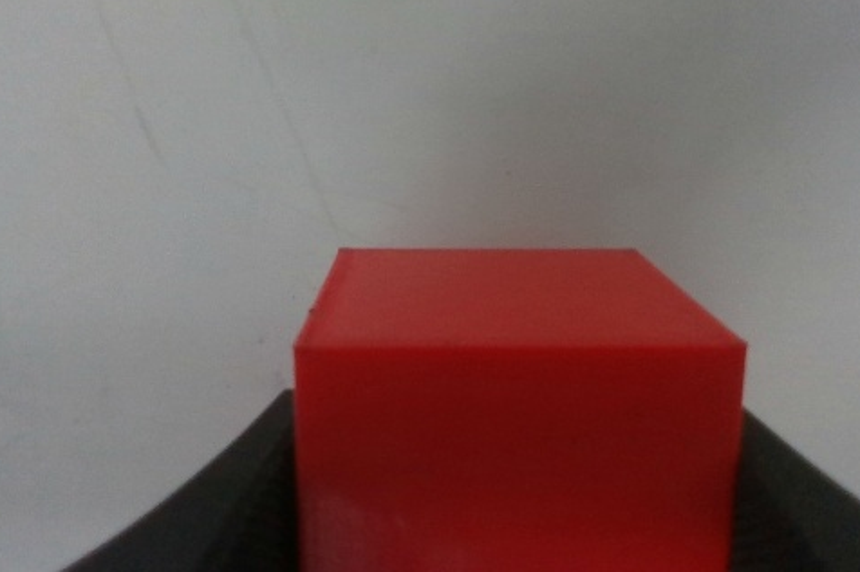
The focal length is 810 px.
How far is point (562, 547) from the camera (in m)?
0.093
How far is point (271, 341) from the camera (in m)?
0.158
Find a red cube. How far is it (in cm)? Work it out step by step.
Pixel: (519, 399)
Edges: (295, 410), (741, 410)
Apparent span = 741 − 295 = 446 px
Real span ≈ 5.1 cm
Distance = focal length × real span / apparent span = 810 × 5.1 / 446 = 9.3 cm
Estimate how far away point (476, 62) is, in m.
0.157
